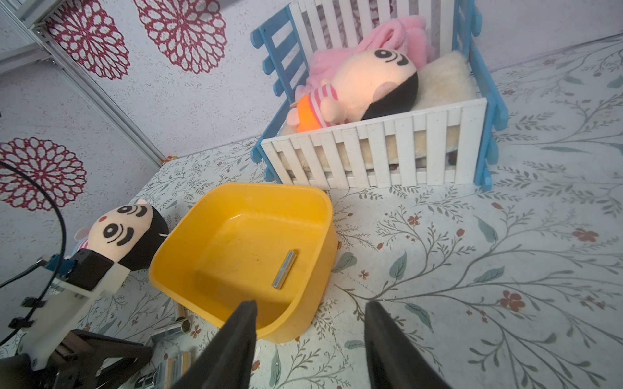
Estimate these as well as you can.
Lateral offset direction of the plush doll at (371, 89) relative to the TCP: left or right?
Options: right | left
-> right
If I'm looking through this camera, how far away is the plush doll at (371, 89)?
Options: 5.2 inches | 10.6 inches
-> 10.6 inches
What offset, measured in the gripper's frame, separates the fingertips from the toy crib?
Options: left: 6.5 inches; down: 2.2 inches; forward: 6.3 inches | left: 6.5 inches; up: 2.2 inches; forward: 6.3 inches | right: 6.5 inches; up: 2.2 inches; forward: 6.3 inches | right: 6.5 inches; down: 2.2 inches; forward: 6.3 inches
-> right: 6.5 inches; up: 2.2 inches; forward: 6.3 inches
